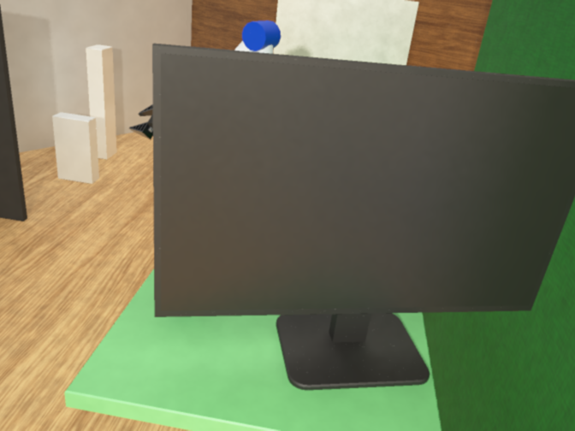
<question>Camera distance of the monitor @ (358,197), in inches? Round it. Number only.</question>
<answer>27</answer>
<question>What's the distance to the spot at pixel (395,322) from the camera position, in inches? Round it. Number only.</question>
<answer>35</answer>
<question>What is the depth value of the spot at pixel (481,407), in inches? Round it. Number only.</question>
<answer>53</answer>
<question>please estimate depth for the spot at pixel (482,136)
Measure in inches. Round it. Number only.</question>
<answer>27</answer>
